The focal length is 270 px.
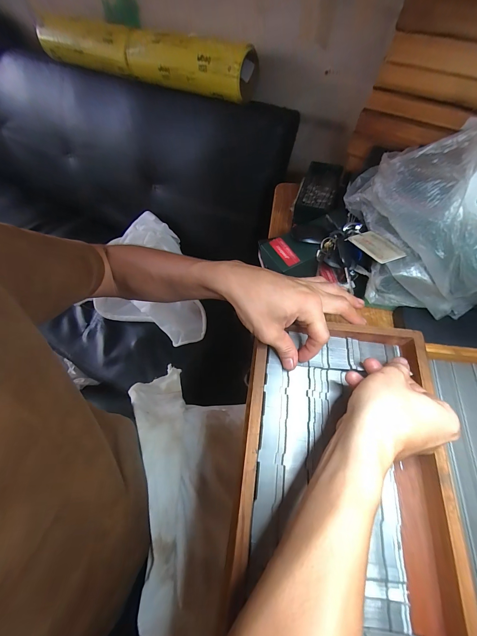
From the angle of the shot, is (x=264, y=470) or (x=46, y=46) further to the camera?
(x=46, y=46)

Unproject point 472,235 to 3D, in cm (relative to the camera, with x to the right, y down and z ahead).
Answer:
(22.7, -8.0, 26.3)

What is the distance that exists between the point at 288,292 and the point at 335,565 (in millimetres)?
207

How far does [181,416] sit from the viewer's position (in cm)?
54.6

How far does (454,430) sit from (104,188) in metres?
1.179

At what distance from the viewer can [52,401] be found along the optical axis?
274mm

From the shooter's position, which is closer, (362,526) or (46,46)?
(362,526)

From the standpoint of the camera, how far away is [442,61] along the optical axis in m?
0.332

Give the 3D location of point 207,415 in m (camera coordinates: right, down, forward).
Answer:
(-0.067, 0.212, 0.593)

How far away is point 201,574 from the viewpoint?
0.418 meters

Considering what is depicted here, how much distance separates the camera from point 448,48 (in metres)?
0.325

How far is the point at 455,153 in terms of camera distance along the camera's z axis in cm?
27.8

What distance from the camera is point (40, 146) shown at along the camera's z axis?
3.271 feet

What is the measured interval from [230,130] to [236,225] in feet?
0.804

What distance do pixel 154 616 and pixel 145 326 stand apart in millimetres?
602

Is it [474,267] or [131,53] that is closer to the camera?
[474,267]

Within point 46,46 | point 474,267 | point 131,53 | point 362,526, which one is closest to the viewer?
point 362,526

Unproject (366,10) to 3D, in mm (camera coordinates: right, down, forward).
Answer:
(220, -528, 465)

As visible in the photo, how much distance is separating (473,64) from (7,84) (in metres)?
1.354

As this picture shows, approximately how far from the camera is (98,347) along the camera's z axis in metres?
0.811

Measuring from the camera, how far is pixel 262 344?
32.4 centimetres

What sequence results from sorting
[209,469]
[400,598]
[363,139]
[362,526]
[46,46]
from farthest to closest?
[46,46] > [209,469] > [363,139] > [400,598] > [362,526]

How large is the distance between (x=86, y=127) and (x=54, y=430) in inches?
38.86
